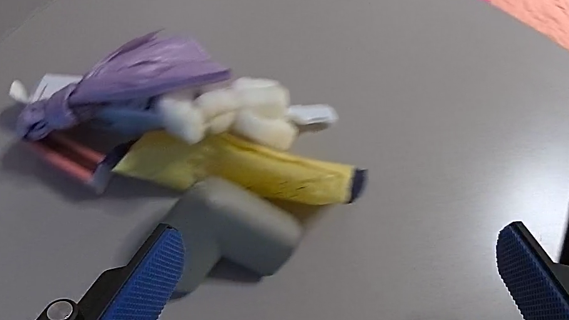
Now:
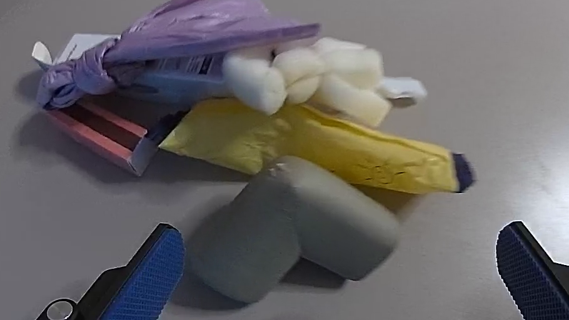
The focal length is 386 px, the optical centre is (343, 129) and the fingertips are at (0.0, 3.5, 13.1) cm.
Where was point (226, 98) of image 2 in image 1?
[164, 129]
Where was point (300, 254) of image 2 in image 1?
[221, 254]
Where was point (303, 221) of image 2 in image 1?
[217, 227]
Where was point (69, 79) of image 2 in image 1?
[42, 117]
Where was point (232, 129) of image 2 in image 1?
[170, 155]
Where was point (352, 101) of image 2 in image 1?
[262, 130]
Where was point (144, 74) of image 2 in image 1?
[100, 111]
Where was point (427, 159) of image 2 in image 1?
[324, 176]
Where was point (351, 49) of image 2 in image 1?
[261, 87]
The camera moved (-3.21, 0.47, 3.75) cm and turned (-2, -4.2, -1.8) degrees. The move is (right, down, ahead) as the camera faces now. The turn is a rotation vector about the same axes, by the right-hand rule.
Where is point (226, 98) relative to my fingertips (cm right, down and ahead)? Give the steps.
Same point in image 1: (164, 129)
Lens distortion: too large to triangulate
Depth by eye ≈ 17.0 cm
Right of the camera ≈ -5.3 cm
Down from the camera ≈ -1.4 cm
From the fingertips = (right, down, depth) - fingertips = (-5.3, -1.4, 17.0) - (0.0, 3.5, 13.1) = (-5.3, -4.9, 3.9) cm
Between the fingers? no
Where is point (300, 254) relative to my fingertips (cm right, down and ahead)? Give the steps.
Same point in image 1: (221, 254)
Lens distortion: too large to triangulate
Depth by eye ≈ 14.0 cm
Right of the camera ≈ -1.6 cm
Down from the camera ≈ 4.7 cm
From the fingertips = (right, down, depth) - fingertips = (-1.6, 4.7, 14.0) - (0.0, 3.5, 13.1) = (-1.6, 1.2, 0.9) cm
Between the fingers? maybe
